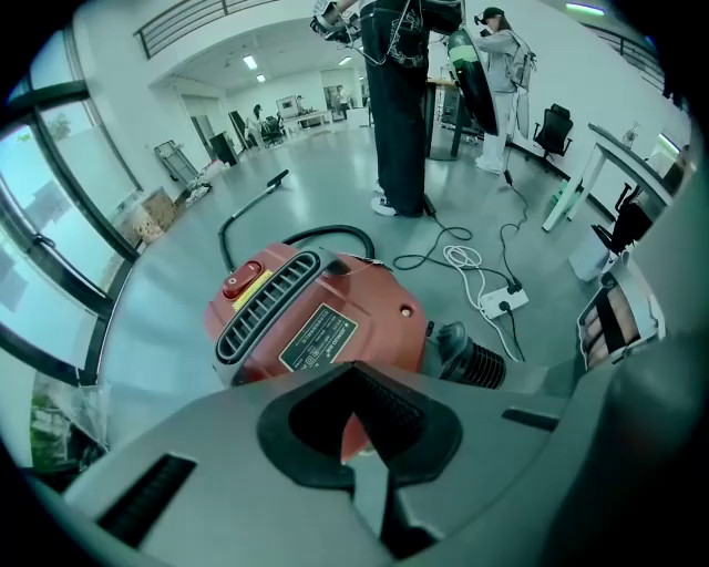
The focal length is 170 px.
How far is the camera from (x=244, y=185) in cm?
159.6

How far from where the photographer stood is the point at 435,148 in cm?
161.4

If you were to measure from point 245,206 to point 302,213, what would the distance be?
64.7cm

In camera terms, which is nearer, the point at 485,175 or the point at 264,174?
the point at 485,175

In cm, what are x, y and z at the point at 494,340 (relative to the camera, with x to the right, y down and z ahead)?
(51.2, 21.1, 48.2)

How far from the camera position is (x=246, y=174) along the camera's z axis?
74.07 inches

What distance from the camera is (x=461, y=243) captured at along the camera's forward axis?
742 millimetres

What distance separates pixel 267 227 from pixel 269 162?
184.0 cm

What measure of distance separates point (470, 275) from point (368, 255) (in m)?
0.451

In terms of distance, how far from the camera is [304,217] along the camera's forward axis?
3.242ft

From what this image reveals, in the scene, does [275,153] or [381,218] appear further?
[275,153]

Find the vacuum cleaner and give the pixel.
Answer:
[321, 321]

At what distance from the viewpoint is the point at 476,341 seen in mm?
493

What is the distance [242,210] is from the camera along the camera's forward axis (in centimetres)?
118.6

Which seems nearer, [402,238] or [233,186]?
[402,238]

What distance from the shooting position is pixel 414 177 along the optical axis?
2.453 feet

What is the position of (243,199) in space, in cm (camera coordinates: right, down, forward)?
(-104.1, -78.6, 134.6)

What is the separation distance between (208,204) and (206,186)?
2.968ft
